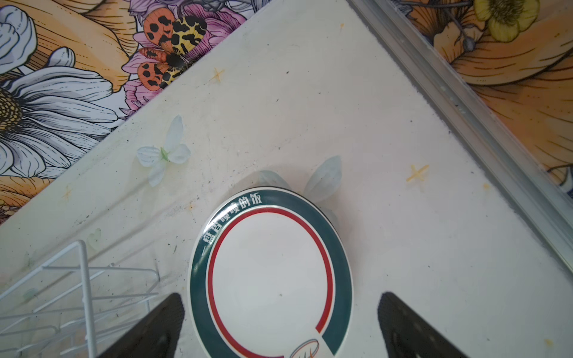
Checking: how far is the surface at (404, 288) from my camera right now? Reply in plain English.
The surface at (404, 288) lies at roughly 0.184 meters from the camera.
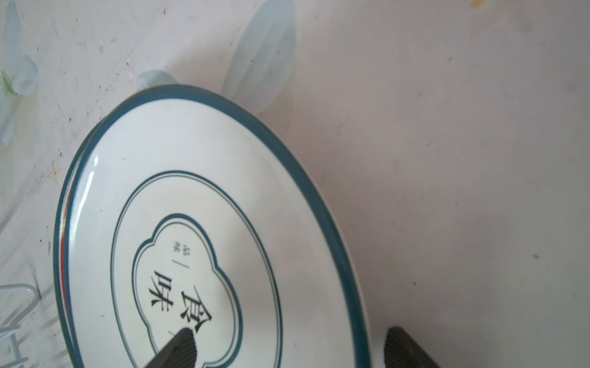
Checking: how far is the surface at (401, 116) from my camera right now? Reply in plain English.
The surface at (401, 116) lies at roughly 0.095 meters from the camera.
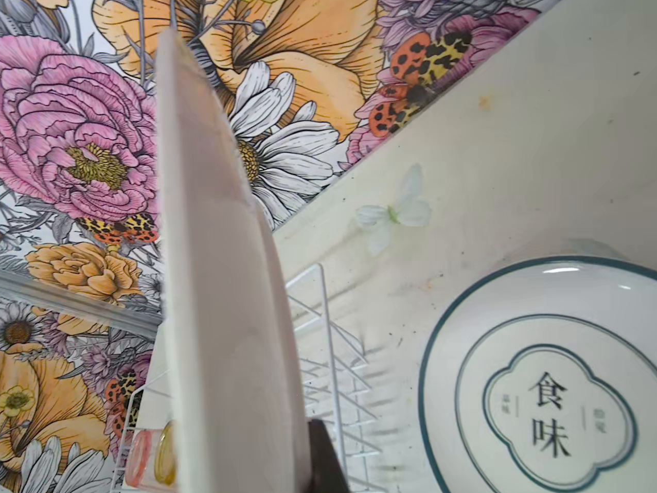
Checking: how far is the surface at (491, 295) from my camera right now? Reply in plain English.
The surface at (491, 295) lies at roughly 0.282 meters from the camera.
